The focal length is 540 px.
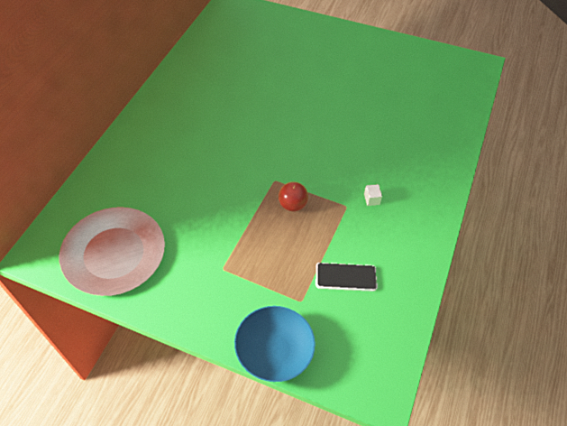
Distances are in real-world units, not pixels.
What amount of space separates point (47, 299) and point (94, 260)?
36.1 centimetres

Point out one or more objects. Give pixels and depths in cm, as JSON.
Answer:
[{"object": "plate", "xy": [112, 251], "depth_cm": 133.5}, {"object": "bowl", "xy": [274, 343], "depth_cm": 120.4}, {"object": "block", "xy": [372, 195], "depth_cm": 142.0}, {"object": "phone", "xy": [346, 276], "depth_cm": 130.7}]

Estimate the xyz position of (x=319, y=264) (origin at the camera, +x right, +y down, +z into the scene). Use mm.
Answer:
(89, 128, 1324)

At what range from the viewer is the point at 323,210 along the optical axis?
143.3cm

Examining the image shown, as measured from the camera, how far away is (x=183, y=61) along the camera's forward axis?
5.838 ft

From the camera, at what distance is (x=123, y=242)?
1352 millimetres

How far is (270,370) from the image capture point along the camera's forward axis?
3.821ft

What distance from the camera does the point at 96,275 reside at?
4.241 feet

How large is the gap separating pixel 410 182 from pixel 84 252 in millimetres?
889

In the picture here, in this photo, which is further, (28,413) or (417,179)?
(28,413)

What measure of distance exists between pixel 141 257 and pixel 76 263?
160 mm

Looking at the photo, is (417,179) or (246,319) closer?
(246,319)

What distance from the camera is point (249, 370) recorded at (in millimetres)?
1136

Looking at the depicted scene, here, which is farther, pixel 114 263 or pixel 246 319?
pixel 114 263

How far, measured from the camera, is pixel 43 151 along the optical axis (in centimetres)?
134.4

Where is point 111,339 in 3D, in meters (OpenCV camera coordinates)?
(-0.677, 0.498, 2.057)

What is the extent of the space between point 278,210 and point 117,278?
1.470 feet

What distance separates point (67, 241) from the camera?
1.33m
